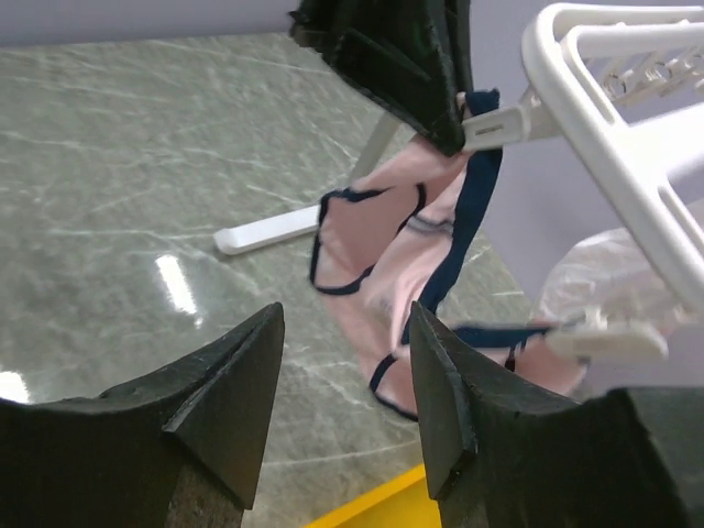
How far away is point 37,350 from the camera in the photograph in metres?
0.44

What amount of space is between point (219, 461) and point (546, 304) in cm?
39.2

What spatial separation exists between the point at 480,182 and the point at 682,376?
1.733ft

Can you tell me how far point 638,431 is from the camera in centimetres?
3.2

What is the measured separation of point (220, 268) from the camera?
54.7 cm

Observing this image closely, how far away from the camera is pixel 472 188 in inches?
8.22

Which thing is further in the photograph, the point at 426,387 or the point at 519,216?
the point at 519,216

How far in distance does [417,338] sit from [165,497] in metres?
0.08

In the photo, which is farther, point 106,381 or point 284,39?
point 284,39

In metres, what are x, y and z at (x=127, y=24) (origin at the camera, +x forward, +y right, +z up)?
(0.676, -0.369, 0.375)

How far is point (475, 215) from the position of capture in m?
0.21

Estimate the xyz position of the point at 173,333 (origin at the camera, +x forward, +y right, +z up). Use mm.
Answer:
(492, -214, -82)

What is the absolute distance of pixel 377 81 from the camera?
22.6 centimetres

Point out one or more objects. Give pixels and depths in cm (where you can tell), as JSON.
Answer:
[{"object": "clip", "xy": [605, 343]}, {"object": "underwear", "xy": [391, 257], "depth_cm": 23.6}]

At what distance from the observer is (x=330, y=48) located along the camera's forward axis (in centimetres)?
22.1

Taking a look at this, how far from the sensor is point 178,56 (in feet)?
2.27

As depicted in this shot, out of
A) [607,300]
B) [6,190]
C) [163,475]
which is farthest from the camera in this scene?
[6,190]

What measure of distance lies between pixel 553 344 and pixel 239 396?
143 millimetres
